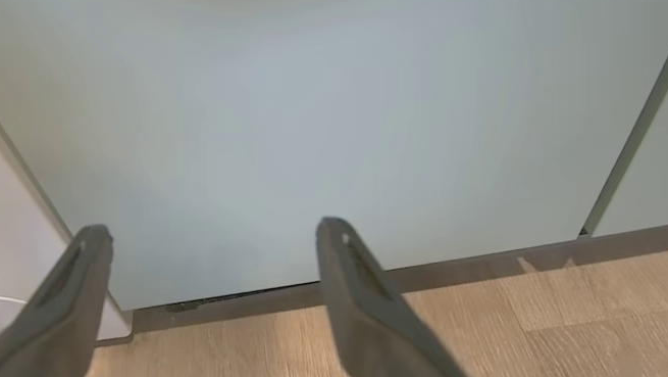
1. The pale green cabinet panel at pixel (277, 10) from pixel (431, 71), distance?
10.5cm.
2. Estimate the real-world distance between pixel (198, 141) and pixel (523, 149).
23.0cm.
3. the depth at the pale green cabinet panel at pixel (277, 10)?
25.7cm.
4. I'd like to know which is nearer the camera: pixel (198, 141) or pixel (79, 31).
Pixel (79, 31).
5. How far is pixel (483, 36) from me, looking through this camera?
30.4cm.
